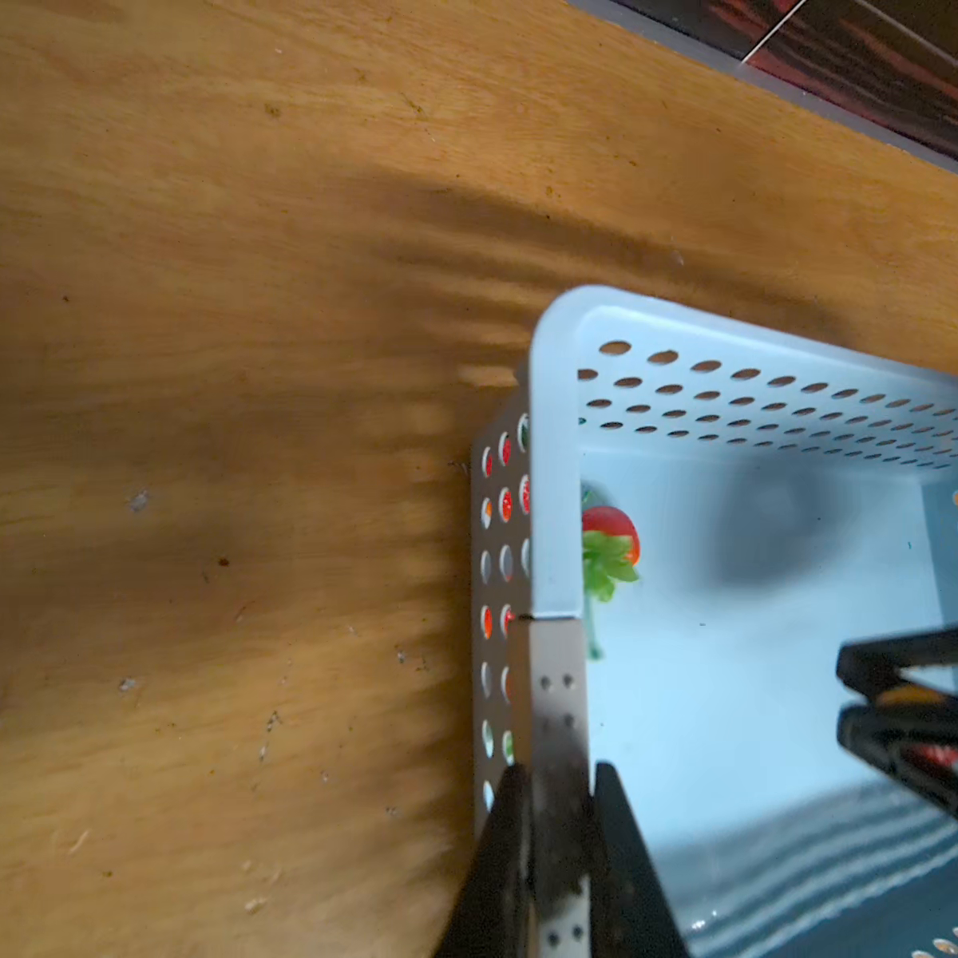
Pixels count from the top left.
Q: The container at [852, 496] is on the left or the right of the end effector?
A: right
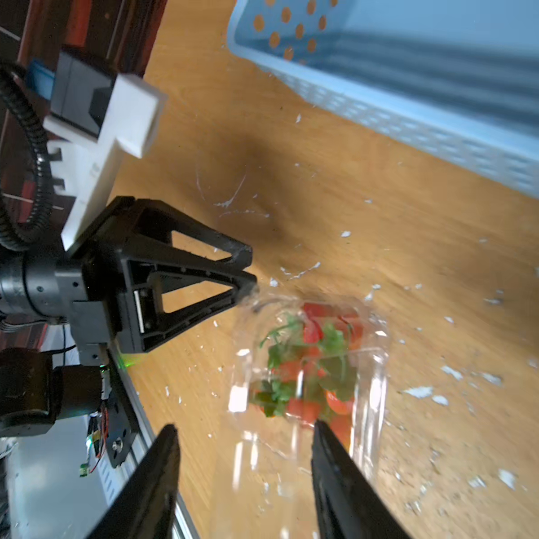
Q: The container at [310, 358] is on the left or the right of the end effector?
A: right
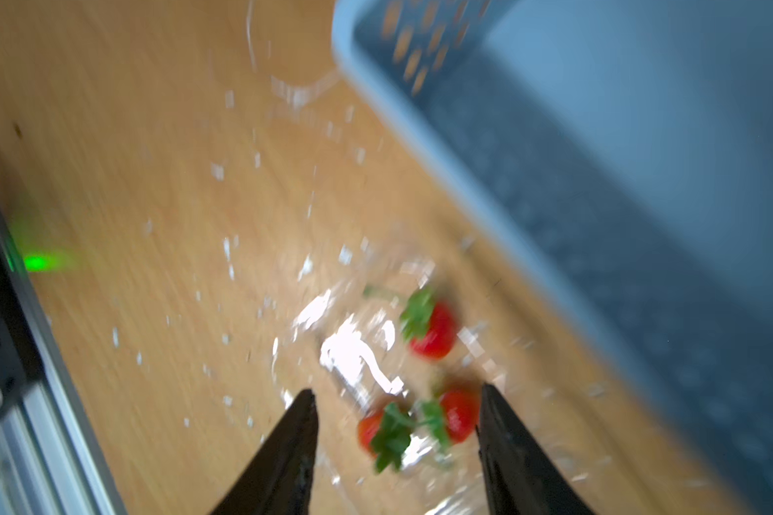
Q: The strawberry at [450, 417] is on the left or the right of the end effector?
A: right
